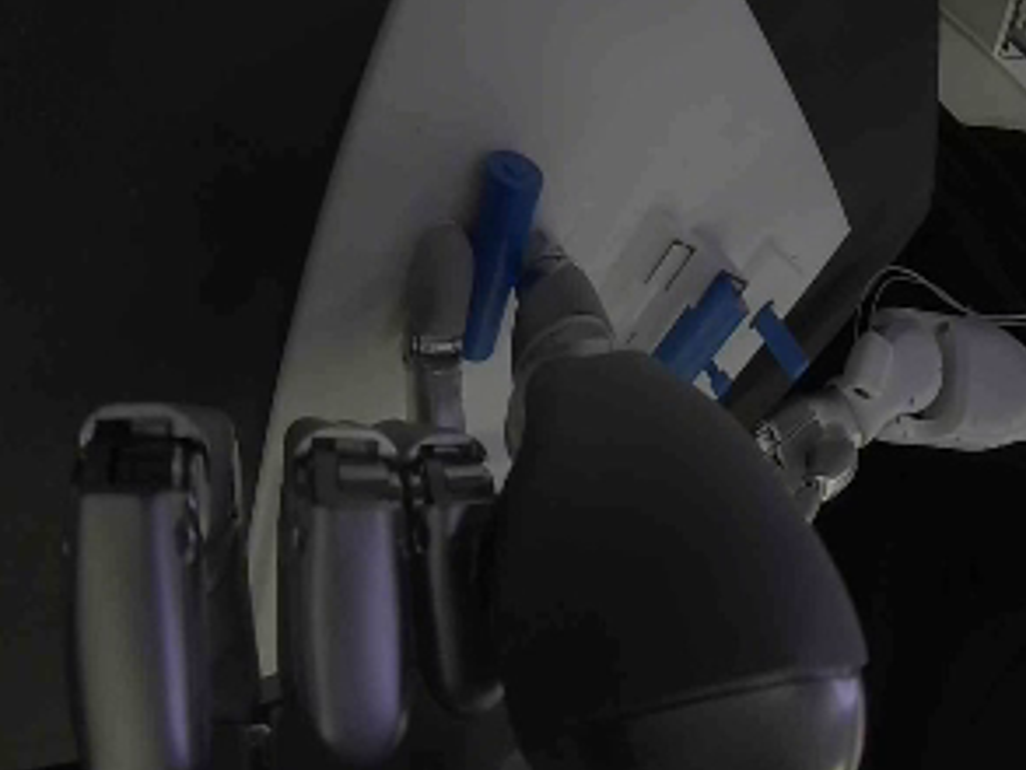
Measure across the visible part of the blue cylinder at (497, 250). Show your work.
Physical size: about 5.4 cm
Edges: (477, 357), (517, 154)
Size in the image = sqrt((517 - 477)^2 + (357 - 154)^2) = 207 px
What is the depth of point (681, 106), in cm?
13.9
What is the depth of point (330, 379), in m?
0.136
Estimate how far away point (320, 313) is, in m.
0.118
